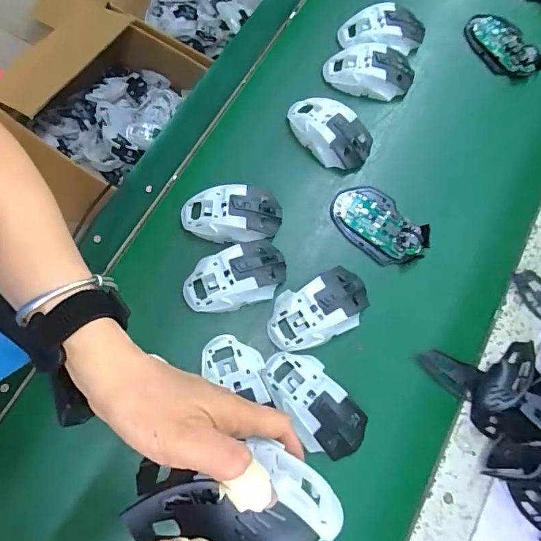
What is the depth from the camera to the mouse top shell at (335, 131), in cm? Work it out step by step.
Edge pixels: (297, 101), (362, 166)
True size parallel to the image plane ≈ 11.6 cm
Apparent size = √((362 - 297)² + (166 - 101)²) = 92 px
Focal length ≈ 440 px
Depth = focal length · true size / apparent size = 440 · 11.6 / 92 = 55.5 cm
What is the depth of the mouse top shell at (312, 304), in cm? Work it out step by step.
Edge pixels: (268, 336), (365, 287)
True size parallel to the image plane ≈ 11.8 cm
Apparent size = √((365 - 268)² + (336 - 287)²) = 109 px
Depth = focal length · true size / apparent size = 440 · 11.8 / 109 = 47.6 cm
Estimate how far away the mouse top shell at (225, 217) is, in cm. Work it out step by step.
Edge pixels: (180, 215), (282, 211)
True size parallel to the image plane ≈ 12.0 cm
Apparent size = √((282 - 180)² + (215 - 211)²) = 102 px
Depth = focal length · true size / apparent size = 440 · 12.0 / 102 = 51.8 cm
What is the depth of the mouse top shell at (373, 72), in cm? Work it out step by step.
Edge pixels: (323, 64), (413, 83)
True size parallel to the image plane ≈ 12.2 cm
Apparent size = √((413 - 323)² + (83 - 64)²) = 92 px
Depth = focal length · true size / apparent size = 440 · 12.2 / 92 = 58.3 cm
